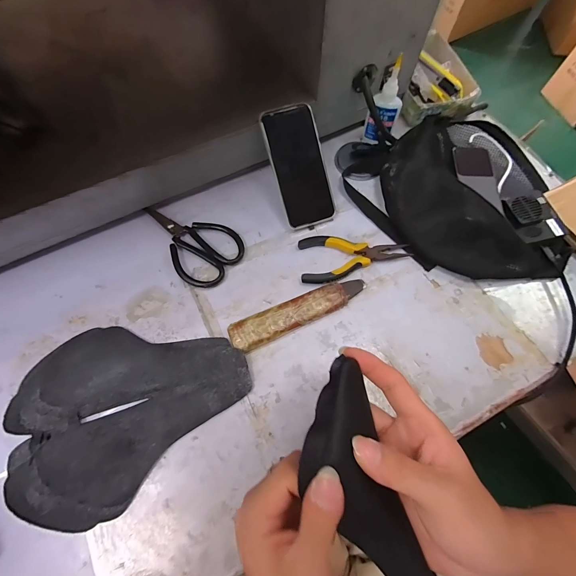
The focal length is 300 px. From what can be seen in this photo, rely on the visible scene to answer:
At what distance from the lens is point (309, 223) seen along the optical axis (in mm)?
459

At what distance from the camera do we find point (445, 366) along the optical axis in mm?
382

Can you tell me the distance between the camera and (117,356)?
15.12 inches

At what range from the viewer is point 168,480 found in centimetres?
33.6

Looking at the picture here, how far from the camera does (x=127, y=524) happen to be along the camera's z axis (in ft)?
1.057

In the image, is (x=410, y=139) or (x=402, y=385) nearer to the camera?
(x=402, y=385)

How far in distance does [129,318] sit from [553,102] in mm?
2331

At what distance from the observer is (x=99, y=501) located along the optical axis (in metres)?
0.320

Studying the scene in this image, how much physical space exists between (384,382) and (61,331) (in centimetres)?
41.3

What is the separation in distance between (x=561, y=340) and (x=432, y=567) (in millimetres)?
322

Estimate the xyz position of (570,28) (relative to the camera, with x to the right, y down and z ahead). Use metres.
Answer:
(1.607, -1.476, 1.732)

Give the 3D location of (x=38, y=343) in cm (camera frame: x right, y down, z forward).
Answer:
(-32.9, 7.3, 39.5)

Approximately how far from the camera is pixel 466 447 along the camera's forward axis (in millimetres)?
1137

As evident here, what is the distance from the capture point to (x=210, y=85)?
0.438 metres

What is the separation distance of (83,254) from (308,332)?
0.359 metres

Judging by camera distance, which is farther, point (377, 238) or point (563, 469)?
point (563, 469)

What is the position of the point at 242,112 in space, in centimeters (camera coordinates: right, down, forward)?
(-6.8, -26.0, 44.5)

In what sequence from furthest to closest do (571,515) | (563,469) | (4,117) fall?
1. (563,469)
2. (4,117)
3. (571,515)

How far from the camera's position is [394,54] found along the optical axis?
1.428ft

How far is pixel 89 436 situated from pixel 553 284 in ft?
2.045

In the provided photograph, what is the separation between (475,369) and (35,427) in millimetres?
528

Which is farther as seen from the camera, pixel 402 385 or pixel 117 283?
pixel 117 283

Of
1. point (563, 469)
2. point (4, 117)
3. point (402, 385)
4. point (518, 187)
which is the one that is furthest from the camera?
point (563, 469)
